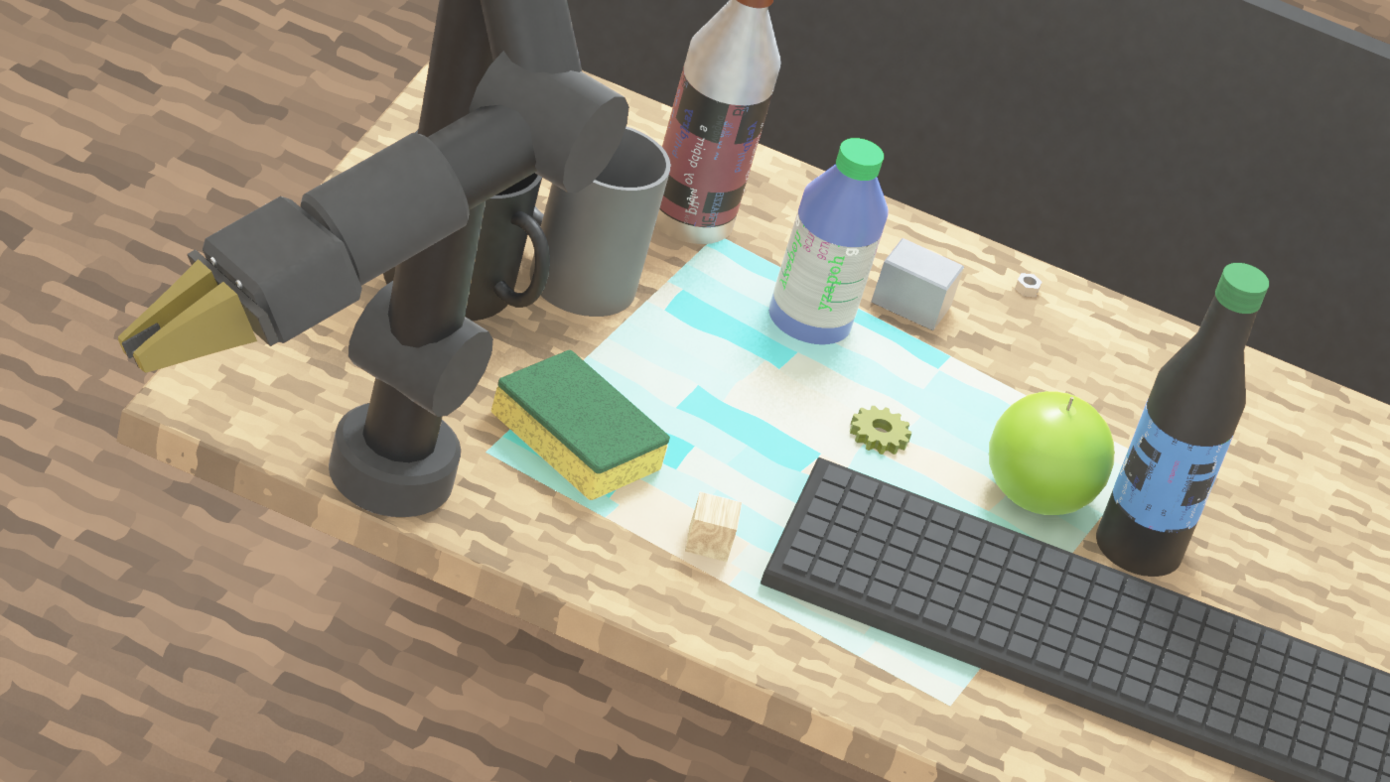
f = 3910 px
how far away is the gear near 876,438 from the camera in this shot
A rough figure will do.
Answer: 9 ft
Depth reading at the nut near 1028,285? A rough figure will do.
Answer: 9 ft
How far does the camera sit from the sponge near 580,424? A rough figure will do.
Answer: 8 ft
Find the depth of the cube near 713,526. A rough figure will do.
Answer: 8 ft
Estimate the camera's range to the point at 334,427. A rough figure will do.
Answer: 8 ft
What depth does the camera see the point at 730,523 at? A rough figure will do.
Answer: 8 ft
